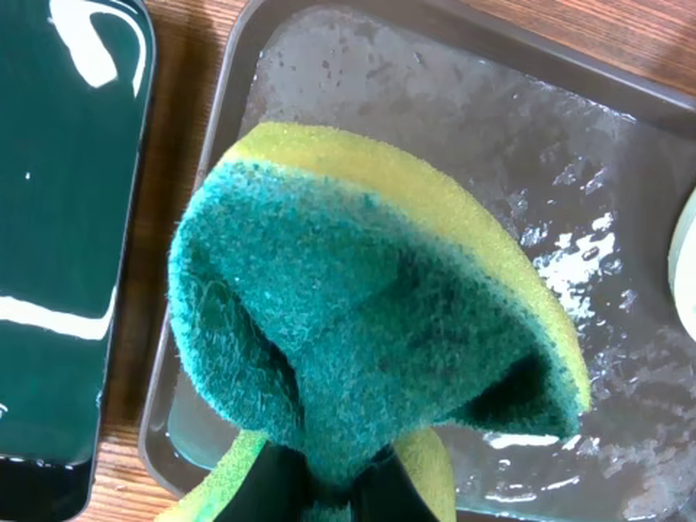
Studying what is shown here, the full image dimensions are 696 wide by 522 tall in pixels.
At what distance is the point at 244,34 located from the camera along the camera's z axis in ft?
0.64

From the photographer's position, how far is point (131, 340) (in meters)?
0.25

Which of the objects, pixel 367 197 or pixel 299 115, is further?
pixel 299 115

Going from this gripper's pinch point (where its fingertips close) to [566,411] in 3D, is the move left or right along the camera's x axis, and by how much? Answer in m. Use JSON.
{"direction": "right", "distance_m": 0.037}

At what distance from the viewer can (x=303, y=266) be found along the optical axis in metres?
0.07

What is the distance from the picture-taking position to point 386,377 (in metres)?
0.07

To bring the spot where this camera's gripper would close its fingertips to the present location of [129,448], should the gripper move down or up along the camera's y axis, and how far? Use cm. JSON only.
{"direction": "down", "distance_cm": 8.0}

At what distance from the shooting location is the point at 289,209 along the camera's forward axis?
0.06m

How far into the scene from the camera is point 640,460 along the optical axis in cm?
33.6

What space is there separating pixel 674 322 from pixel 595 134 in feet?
0.45

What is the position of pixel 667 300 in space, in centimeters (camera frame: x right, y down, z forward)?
(19.1, 2.4, 28.6)

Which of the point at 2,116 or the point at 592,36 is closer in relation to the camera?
the point at 2,116

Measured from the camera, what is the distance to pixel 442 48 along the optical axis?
216 mm

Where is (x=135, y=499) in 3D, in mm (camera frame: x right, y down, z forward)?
(-137, 153, 295)

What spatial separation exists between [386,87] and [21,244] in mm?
191

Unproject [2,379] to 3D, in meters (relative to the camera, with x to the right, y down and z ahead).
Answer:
(-0.188, 0.064, 0.247)

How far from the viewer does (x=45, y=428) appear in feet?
0.86

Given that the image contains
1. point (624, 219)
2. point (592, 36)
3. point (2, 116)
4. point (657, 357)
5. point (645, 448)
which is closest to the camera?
point (2, 116)

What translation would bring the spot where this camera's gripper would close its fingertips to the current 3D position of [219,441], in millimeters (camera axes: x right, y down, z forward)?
(-75, 77, 190)

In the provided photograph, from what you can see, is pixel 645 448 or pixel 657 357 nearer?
pixel 657 357

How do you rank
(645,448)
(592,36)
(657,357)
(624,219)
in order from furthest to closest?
1. (645,448)
2. (657,357)
3. (624,219)
4. (592,36)

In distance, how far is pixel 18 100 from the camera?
19.8 cm

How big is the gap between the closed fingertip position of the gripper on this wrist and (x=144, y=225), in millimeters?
173

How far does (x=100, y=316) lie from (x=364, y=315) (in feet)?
0.71

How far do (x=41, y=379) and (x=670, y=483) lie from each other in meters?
0.43

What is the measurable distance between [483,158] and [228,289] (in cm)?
19.7

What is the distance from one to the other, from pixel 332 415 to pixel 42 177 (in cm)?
20.7
